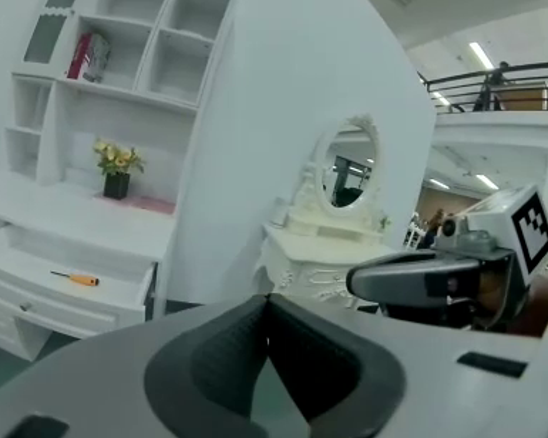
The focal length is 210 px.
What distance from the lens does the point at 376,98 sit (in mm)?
1357

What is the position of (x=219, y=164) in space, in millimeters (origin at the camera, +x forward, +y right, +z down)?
(1169, -308, -310)

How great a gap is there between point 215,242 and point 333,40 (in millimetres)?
1549

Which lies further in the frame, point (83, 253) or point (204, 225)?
point (204, 225)

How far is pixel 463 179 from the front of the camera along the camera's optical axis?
15.082 feet

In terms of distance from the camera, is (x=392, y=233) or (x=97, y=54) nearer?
(x=97, y=54)

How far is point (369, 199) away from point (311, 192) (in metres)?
0.51

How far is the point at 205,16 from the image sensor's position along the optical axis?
862mm

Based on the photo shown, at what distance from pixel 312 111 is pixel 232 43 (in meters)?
0.63

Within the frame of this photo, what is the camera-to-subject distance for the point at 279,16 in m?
0.98

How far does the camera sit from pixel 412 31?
125.98 inches

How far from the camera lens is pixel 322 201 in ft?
4.55

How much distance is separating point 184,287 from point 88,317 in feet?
3.18

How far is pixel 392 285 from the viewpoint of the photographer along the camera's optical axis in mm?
142

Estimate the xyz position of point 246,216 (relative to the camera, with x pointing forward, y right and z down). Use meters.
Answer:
(1.321, -0.167, -0.012)

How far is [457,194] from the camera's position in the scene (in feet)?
16.92

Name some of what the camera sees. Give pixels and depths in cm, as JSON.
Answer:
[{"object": "screwdriver", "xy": [76, 279], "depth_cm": 51.2}]

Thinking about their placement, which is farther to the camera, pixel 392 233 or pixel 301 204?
pixel 392 233
